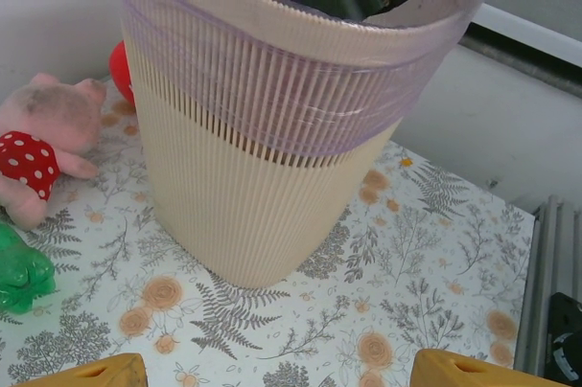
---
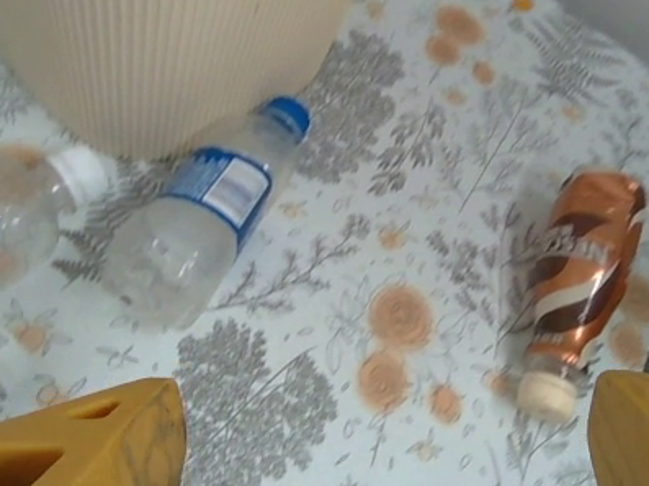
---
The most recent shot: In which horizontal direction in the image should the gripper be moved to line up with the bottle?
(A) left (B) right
A
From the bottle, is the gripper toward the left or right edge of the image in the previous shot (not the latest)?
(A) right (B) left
A
